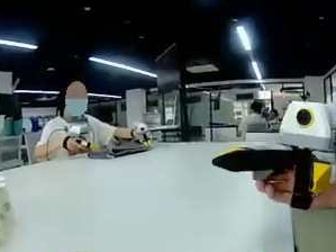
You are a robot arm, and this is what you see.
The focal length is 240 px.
how about the white table at (x=153, y=209), is it farther than 20 centimeters from the camera
Reply YES or NO. Answer: YES
the depth at the spot at pixel (x=27, y=140)? Reply in plain English. Answer: Close to 168.2 centimeters.
Does the spot at pixel (x=121, y=69) or the spot at pixel (x=106, y=198) sit farther from the camera? Reply in plain English. Answer: The spot at pixel (x=121, y=69) is further.
Judging from the image, how far is the spot at pixel (x=300, y=166) from the spot at pixel (x=158, y=81)? Reply in plain English. Answer: Around 198.7 centimeters.
Give me the depth of the spot at pixel (x=158, y=81). Reply in plain English. Answer: 219.6 centimeters or so.
Which sits further from the lens, the spot at pixel (x=277, y=187) or the spot at pixel (x=46, y=151)? Reply in plain English. Answer: Farther: the spot at pixel (x=46, y=151)
distance from camera to the spot at pixel (x=300, y=166)? Reply in plain English. Answer: I'd estimate 28.3 centimeters.
